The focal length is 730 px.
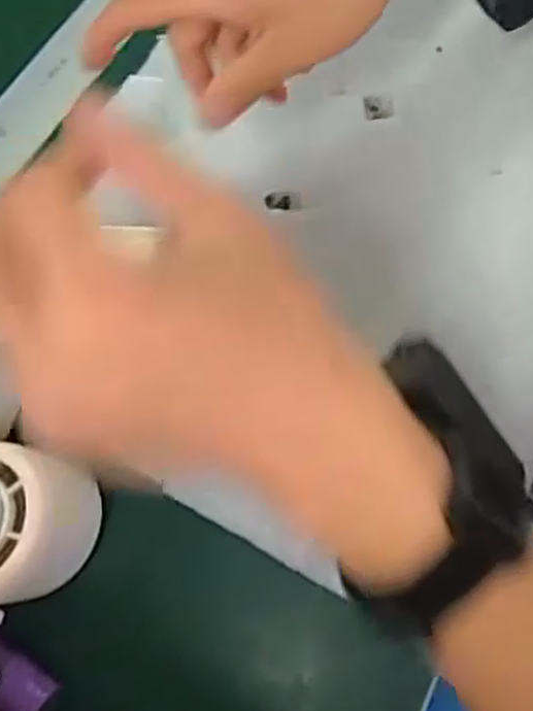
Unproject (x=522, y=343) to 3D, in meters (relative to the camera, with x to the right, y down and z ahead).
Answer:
(0.121, -0.005, 0.337)

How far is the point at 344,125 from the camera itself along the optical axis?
38.0cm

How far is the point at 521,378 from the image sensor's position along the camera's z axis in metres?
0.334

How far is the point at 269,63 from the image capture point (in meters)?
0.300

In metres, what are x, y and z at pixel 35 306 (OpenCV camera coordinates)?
(-0.055, -0.015, 0.200)

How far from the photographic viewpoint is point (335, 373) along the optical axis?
224 millimetres

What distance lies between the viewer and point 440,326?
1.129 feet

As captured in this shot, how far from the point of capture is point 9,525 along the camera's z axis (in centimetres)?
32.0

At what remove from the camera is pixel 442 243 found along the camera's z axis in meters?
0.344

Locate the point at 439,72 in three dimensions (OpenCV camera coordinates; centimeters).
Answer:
(9.5, -15.6, 37.4)

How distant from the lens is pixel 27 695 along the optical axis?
0.343 metres

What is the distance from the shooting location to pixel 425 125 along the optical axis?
1.213 ft
